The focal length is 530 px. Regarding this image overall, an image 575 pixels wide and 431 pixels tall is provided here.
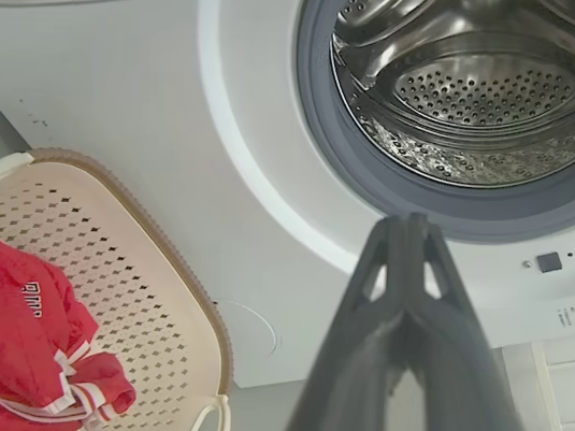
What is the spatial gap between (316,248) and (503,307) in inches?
8.43

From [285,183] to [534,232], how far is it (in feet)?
0.850

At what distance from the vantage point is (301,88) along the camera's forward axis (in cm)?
48.8

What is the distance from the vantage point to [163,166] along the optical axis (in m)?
0.569

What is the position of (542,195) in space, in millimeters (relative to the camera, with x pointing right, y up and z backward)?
(253, 20, -494)

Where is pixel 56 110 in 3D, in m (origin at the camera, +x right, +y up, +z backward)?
(-0.219, 0.102, -0.569)

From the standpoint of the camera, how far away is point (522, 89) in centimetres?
78.5

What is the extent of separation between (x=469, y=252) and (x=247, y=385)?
1.276 ft

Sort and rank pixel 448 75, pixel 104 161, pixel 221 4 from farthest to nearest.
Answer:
pixel 448 75 > pixel 104 161 > pixel 221 4

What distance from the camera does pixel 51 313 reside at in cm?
55.8

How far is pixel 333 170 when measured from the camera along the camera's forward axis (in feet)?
1.739

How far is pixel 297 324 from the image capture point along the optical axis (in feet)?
2.160

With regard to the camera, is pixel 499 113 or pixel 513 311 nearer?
pixel 513 311

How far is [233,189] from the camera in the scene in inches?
22.06

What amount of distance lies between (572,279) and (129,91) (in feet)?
1.559

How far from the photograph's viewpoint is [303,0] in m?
0.444

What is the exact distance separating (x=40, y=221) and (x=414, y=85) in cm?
56.3

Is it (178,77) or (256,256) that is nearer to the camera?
(178,77)

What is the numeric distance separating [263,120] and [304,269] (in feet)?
0.572

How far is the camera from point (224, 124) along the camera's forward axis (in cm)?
52.2

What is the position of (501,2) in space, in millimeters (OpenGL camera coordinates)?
(310, 318, -729)

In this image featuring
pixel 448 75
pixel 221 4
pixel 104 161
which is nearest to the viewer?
pixel 221 4

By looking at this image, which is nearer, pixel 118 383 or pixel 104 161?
pixel 118 383
